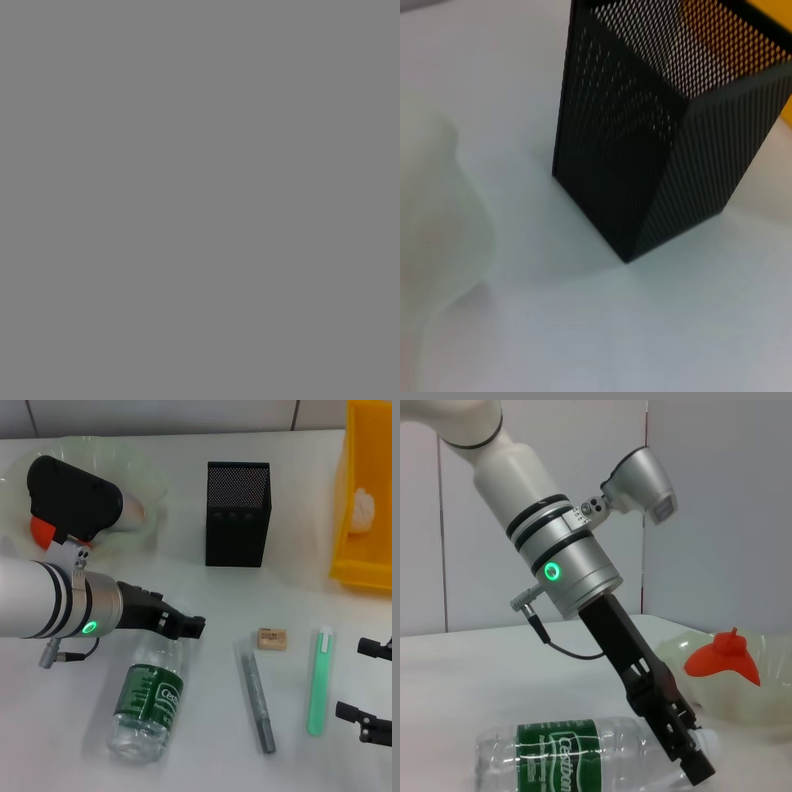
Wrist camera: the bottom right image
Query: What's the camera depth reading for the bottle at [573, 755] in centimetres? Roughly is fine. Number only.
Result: 33
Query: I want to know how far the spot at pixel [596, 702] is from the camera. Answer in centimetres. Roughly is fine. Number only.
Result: 57
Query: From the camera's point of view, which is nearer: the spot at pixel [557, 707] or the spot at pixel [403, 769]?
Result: spot at pixel [403, 769]
